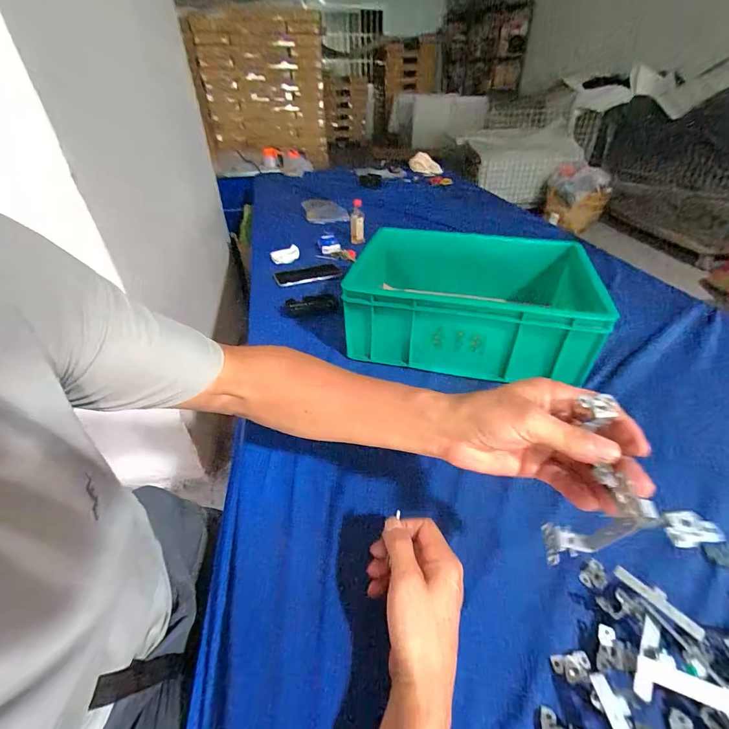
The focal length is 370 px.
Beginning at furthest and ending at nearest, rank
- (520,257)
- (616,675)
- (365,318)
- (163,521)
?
1. (520,257)
2. (365,318)
3. (163,521)
4. (616,675)

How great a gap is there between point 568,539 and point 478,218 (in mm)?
1525

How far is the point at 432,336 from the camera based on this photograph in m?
0.594

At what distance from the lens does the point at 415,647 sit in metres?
0.274

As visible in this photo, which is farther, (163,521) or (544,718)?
(163,521)

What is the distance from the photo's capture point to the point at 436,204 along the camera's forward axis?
1561 mm

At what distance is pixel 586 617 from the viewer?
1.129 ft

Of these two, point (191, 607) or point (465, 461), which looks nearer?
point (465, 461)

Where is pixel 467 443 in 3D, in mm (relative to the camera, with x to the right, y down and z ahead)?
(82, 63, 292)

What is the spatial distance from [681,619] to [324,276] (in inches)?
31.68

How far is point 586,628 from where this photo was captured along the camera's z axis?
13.29 inches

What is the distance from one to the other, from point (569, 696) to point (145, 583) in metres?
0.424

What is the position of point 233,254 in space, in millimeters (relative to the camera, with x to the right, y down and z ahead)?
(-580, -488, 1623)

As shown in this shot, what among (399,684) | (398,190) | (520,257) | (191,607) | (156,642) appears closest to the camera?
(399,684)

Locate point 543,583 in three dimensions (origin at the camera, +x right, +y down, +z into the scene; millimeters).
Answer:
(183, 223, 374)

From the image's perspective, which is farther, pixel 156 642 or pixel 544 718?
pixel 156 642

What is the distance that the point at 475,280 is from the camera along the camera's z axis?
77.8 centimetres

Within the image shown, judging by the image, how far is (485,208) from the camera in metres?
1.549

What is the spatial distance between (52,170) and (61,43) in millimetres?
697

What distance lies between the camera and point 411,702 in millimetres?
256

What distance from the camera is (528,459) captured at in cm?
30.3

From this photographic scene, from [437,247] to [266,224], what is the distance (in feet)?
2.754

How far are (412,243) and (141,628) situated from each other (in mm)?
712
